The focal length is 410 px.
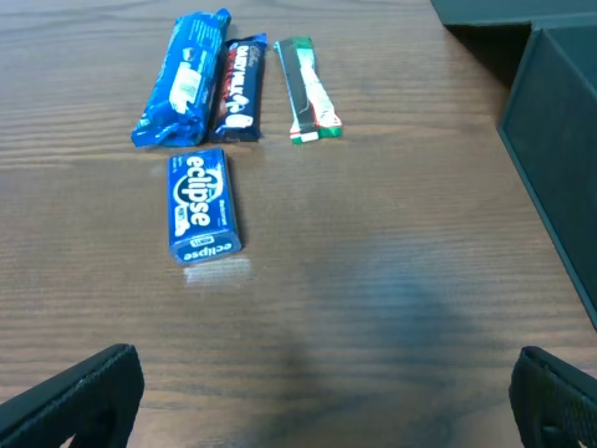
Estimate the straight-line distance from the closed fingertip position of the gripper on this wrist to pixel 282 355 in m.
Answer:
0.123

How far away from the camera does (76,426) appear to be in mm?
77

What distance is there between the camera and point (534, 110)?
246 mm

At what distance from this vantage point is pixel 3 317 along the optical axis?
243 millimetres

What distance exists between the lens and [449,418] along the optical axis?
184mm

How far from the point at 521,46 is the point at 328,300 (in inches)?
12.38

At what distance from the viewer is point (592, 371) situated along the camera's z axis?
18.9cm

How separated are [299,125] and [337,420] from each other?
0.681 feet

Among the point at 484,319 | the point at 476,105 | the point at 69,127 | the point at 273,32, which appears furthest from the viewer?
the point at 273,32

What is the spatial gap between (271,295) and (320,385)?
5.8 cm

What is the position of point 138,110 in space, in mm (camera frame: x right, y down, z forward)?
(-137, -98, 355)

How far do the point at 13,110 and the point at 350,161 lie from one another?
306 millimetres

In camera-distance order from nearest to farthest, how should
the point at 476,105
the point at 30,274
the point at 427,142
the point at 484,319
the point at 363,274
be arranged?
the point at 484,319 → the point at 363,274 → the point at 30,274 → the point at 427,142 → the point at 476,105

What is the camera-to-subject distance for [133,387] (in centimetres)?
9.6

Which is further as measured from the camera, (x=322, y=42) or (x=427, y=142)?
(x=322, y=42)

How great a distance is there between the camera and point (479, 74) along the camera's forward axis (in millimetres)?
343

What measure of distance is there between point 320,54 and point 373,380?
0.302 m

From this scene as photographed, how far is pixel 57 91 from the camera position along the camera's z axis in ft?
1.259

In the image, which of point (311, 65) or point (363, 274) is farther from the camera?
point (311, 65)

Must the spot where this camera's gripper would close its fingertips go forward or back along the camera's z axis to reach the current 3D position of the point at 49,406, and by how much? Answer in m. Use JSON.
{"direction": "back", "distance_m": 0.026}

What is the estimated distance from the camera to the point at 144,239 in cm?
26.8

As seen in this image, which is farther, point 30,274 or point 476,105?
point 476,105

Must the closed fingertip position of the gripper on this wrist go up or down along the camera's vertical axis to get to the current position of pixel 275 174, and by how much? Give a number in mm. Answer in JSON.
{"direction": "up", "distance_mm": 69}

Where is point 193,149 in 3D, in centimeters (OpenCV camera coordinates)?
(-8.0, -5.7, 31.4)

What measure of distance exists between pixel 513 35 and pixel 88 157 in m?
0.395

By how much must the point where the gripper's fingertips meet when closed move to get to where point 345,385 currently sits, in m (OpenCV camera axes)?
(0.019, 0.046, 0.104)

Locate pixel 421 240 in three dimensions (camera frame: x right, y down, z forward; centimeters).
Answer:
(7.6, 1.0, 24.6)
